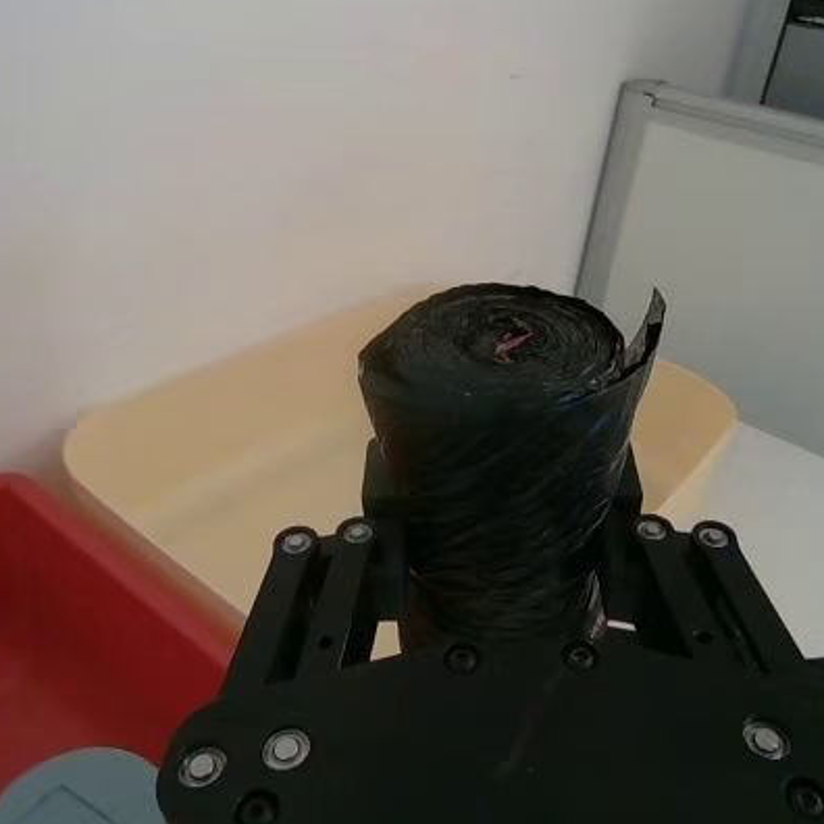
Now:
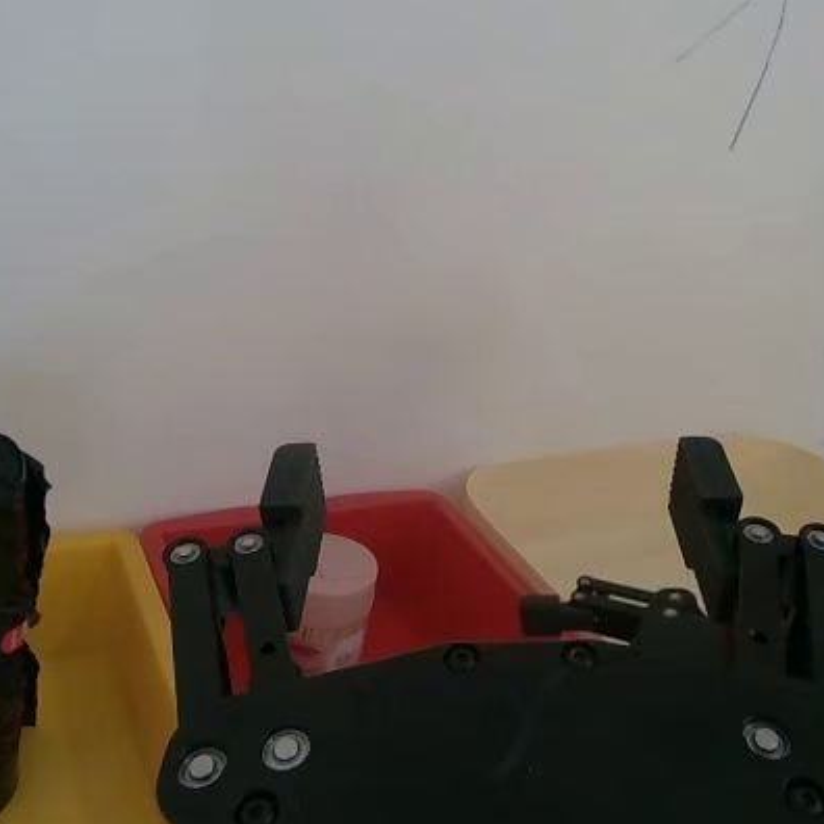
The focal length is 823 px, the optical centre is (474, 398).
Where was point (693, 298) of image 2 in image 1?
[321, 138]
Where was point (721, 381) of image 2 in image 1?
[381, 233]
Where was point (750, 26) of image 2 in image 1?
out of view
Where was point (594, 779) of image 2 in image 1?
on the gripper
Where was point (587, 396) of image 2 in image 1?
[209, 289]
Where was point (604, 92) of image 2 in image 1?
out of view
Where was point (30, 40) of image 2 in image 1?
out of view
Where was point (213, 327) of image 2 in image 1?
out of view
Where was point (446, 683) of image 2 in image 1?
on the gripper
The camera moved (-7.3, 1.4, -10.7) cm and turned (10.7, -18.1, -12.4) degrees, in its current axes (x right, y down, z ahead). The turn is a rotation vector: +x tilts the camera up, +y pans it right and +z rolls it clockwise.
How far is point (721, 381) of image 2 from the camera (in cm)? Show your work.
Match in image 1: (381, 233)
Lens distortion: small
With the camera's turn undone = (381, 233) rotated by (-10.7, 18.1, 12.4) degrees = (663, 400)
Parallax in x = 663 - 721 = -58 px
Pixels from centre = 663 - 474 = 189 px
Depth = (focal length · move right - pixels from centre · move ahead) / parallax = (823 · (-7.3) - 189 · (-10.7)) / (-58) = (-6007.9 - (-2022.3)) / (-58) = -3985.6 / (-58) = 68.7 cm
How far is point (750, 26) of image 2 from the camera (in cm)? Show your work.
Match in image 1: out of view, so can't triangulate
Estimated depth ≈ 54.1 cm
